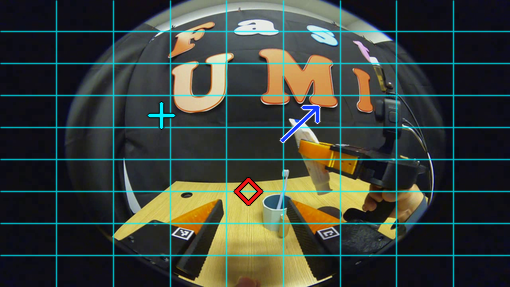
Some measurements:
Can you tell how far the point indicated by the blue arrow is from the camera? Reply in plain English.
The estimated depth of the point indicated by the blue arrow from the camera is 53 centimetres.
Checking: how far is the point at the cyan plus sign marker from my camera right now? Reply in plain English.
Looking through the camera, the point at the cyan plus sign marker is about 50 centimetres away.
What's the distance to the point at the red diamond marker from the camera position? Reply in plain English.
From where the picture was taken, the point at the red diamond marker is about 51 centimetres away.
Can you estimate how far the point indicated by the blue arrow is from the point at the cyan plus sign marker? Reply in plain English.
Measured in 3D, the distance from the point at the cyan plus sign marker to the point indicated by the blue arrow is 76 centimetres.
